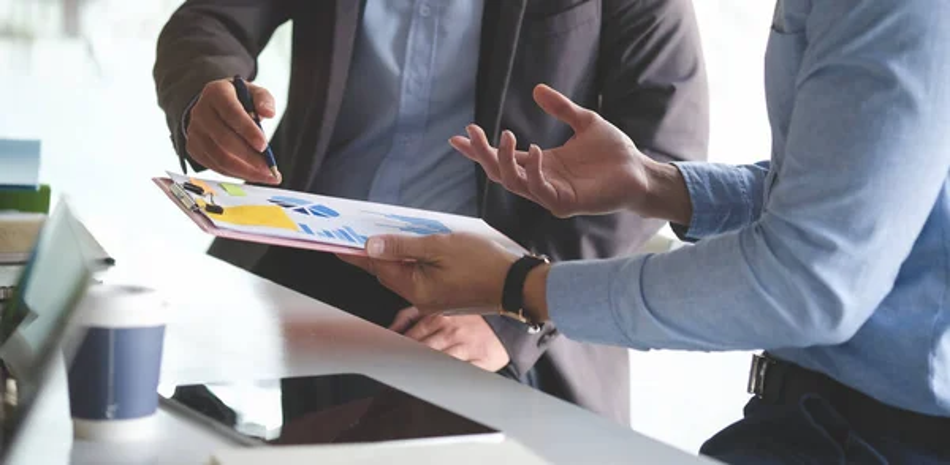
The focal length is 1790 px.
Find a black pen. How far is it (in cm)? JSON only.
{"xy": [257, 120], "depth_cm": 174.6}
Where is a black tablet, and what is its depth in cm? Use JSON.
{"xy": [317, 412], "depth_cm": 127.7}
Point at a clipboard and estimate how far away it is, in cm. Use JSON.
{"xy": [317, 239], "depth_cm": 141.3}
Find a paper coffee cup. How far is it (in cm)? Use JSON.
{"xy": [116, 362], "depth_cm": 119.6}
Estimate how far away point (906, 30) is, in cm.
126.0
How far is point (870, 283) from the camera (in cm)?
129.0
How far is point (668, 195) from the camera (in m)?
1.60
